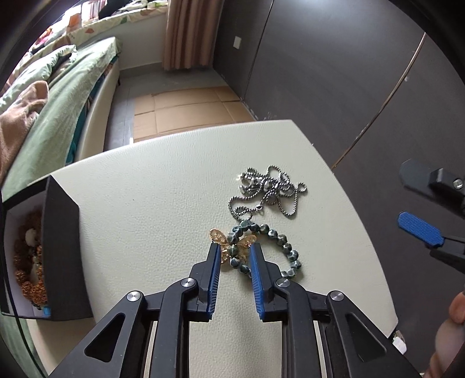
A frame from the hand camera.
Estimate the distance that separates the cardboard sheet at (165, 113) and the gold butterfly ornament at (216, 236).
0.973 meters

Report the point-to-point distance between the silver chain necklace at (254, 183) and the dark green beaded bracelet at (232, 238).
About 0.065 meters apart.

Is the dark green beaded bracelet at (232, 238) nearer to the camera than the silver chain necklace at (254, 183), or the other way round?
The dark green beaded bracelet is closer to the camera.

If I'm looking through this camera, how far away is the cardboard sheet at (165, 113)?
I'd estimate 0.873 meters.

